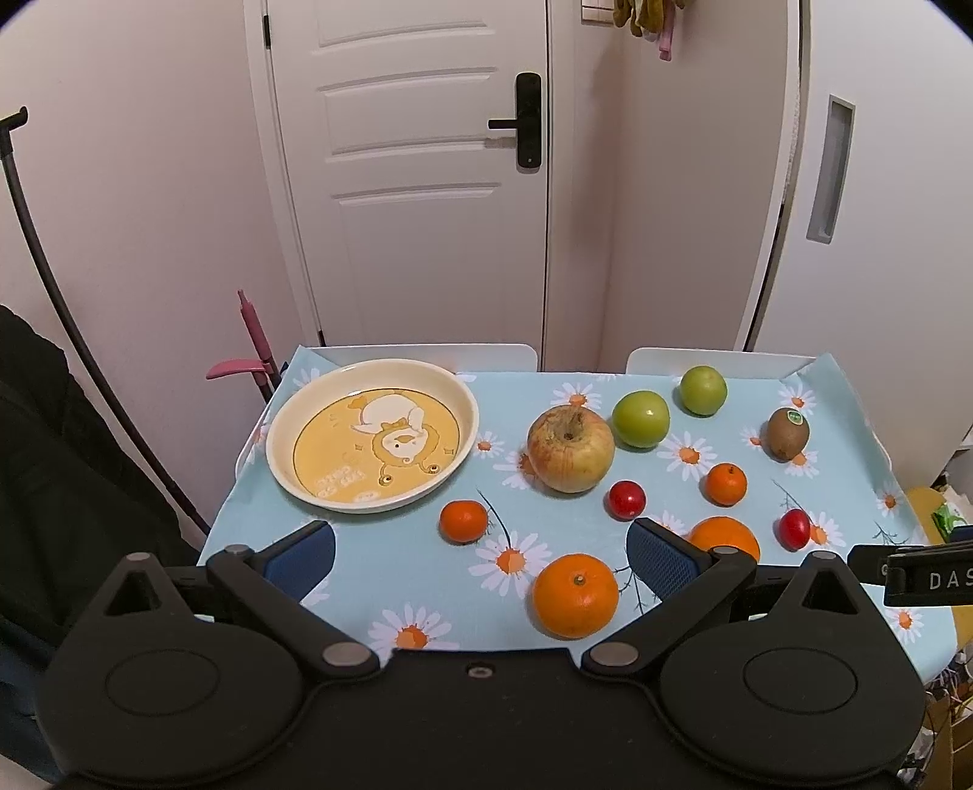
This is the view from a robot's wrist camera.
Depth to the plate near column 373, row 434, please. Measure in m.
0.439 m
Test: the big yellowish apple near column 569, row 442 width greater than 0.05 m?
yes
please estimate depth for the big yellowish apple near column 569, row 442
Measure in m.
0.353 m
